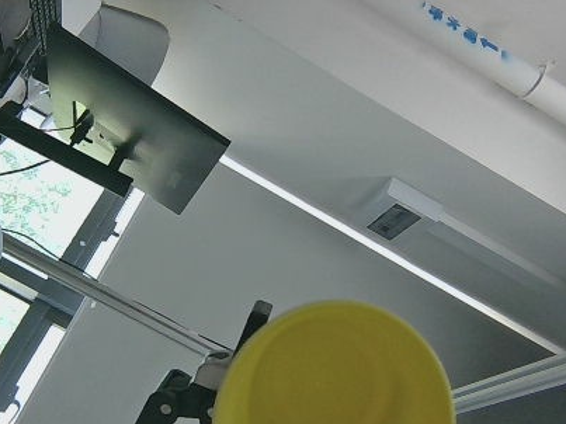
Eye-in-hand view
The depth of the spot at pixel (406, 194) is 2.661 metres.
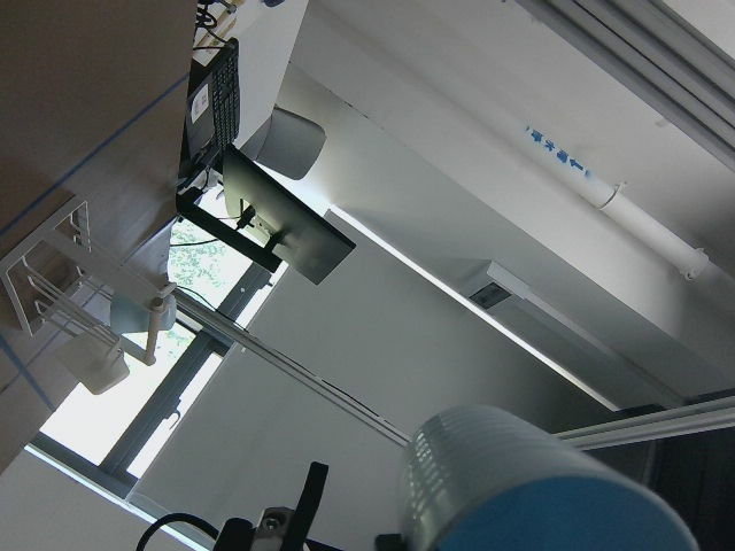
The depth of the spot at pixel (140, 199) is 0.886 metres.
